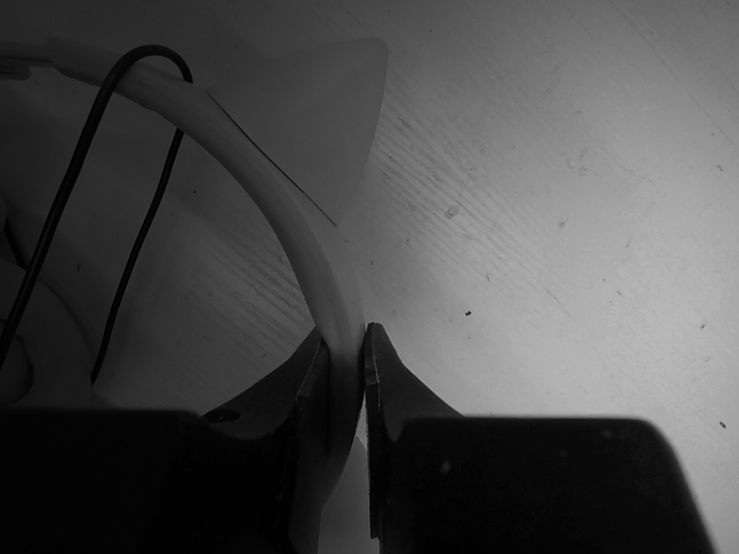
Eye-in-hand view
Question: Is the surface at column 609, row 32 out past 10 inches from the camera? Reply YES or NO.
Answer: NO

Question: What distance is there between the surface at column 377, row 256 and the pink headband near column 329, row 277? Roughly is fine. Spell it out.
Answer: three inches

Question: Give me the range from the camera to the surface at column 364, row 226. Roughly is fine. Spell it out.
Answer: seven inches

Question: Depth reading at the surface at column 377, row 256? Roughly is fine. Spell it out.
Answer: seven inches

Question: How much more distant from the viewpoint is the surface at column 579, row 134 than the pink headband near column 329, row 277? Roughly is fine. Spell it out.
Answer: three inches

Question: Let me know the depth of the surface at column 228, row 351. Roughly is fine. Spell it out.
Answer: eight inches

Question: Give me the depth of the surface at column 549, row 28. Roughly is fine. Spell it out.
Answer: seven inches

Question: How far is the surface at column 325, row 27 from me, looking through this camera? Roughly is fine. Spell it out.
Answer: seven inches

